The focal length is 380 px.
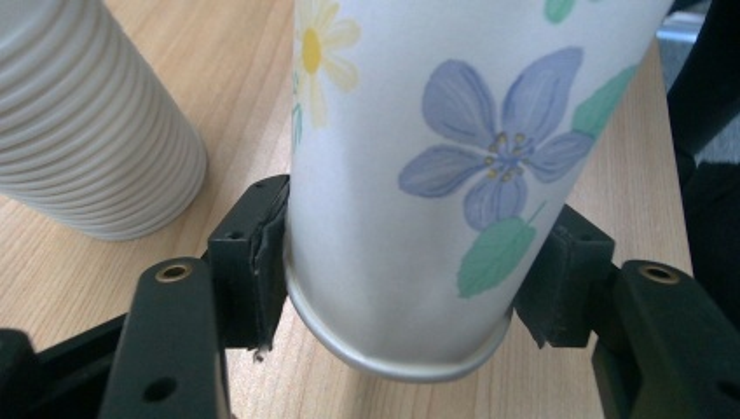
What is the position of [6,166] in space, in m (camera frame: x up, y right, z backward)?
(0.013, -0.113, -0.116)

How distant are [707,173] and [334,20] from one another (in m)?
0.34

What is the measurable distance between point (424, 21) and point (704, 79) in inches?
14.83

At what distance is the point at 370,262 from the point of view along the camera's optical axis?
0.06 metres

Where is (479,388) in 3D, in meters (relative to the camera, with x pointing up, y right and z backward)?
(-0.070, 0.043, -0.149)

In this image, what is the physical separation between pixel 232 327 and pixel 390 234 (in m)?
0.04

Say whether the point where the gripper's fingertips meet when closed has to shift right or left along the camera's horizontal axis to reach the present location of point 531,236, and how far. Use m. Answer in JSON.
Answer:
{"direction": "right", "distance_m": 0.018}

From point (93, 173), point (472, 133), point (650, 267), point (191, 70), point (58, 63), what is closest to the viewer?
point (472, 133)

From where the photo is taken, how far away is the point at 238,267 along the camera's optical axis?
2.94 inches

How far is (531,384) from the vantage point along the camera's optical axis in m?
0.15

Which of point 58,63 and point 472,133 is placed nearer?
point 472,133

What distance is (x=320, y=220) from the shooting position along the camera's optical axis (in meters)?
0.07

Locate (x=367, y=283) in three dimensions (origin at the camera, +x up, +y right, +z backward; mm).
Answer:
(-13, 0, -67)

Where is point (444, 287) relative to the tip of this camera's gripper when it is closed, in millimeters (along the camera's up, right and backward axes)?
(-12, 3, 46)

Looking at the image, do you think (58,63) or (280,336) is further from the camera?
(280,336)

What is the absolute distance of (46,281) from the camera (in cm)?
17.0

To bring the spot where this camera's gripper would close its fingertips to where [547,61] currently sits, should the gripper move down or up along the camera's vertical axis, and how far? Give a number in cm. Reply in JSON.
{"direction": "up", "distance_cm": 2.0}

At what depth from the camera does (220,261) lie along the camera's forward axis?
7.4cm

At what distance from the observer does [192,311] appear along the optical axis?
0.200 ft

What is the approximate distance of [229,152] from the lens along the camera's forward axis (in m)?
0.20

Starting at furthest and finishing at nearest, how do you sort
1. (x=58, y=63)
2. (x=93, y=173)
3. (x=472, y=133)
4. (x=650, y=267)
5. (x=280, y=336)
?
(x=280, y=336) → (x=93, y=173) → (x=58, y=63) → (x=650, y=267) → (x=472, y=133)

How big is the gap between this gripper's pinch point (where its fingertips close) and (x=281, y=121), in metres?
0.12

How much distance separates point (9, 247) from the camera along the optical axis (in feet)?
0.58

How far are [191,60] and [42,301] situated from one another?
14.6cm

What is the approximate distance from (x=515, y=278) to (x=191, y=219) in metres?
0.16

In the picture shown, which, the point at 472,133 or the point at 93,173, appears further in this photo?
the point at 93,173

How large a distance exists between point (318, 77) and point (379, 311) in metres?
0.04
